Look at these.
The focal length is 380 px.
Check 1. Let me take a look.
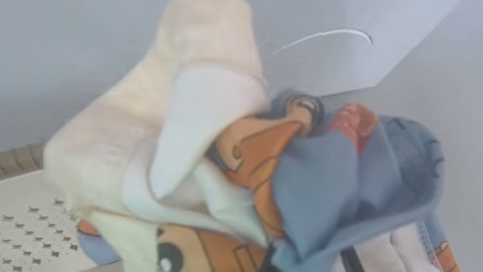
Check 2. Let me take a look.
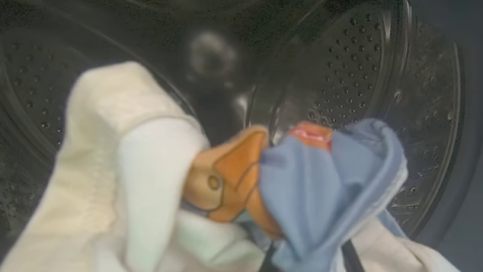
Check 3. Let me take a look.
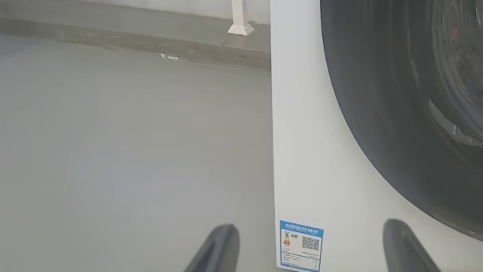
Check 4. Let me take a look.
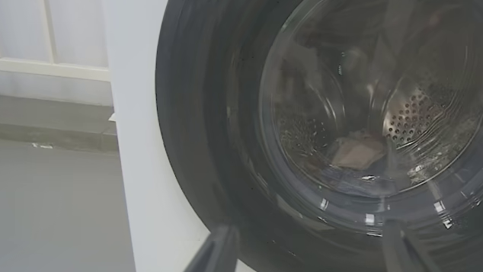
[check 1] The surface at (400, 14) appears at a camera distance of 9 in.
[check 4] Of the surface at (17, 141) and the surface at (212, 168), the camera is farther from the surface at (17, 141).
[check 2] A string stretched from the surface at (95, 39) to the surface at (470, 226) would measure 15 in.
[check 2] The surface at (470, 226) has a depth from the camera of 8 in.
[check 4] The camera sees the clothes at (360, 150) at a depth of 17 in.
